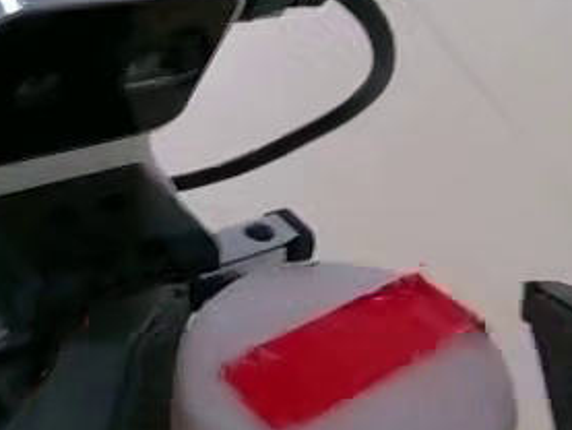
- Give the pixel coordinates of a red-and-white cap.
- (339, 422)
